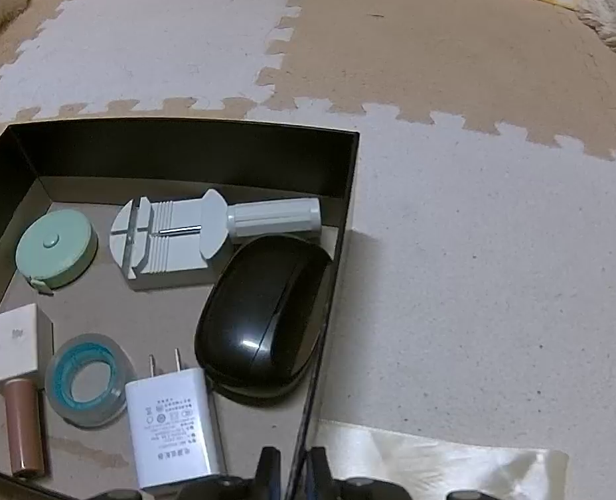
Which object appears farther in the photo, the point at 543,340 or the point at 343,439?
the point at 543,340

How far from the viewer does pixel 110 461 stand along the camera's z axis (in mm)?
193

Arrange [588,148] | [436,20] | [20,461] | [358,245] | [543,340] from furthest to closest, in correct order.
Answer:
1. [436,20]
2. [588,148]
3. [358,245]
4. [543,340]
5. [20,461]

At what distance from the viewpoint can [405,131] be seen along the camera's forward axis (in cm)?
32.2

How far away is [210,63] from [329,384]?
0.28 m

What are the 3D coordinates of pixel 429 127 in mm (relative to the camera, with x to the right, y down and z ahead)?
(82, -86, 325)

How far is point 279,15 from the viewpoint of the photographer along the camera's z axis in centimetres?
42.9

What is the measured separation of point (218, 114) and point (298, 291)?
7.05 inches

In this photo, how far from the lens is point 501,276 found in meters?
0.25

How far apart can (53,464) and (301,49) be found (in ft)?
1.15

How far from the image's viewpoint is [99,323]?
0.775 ft

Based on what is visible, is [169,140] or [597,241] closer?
[169,140]

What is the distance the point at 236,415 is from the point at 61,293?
0.12 metres

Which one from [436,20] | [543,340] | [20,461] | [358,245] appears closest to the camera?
[20,461]

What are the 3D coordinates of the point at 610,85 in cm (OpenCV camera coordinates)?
(27.7, -16.6, 38.1)

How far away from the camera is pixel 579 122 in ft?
1.12

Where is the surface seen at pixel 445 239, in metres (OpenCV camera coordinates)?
(0.076, -0.007, 0.268)

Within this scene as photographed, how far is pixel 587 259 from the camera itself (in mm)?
261

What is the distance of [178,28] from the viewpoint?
0.42m

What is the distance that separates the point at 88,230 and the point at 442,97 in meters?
0.26

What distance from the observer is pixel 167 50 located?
39.9 centimetres

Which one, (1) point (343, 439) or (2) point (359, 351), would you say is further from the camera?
(2) point (359, 351)

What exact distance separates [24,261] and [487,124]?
313mm
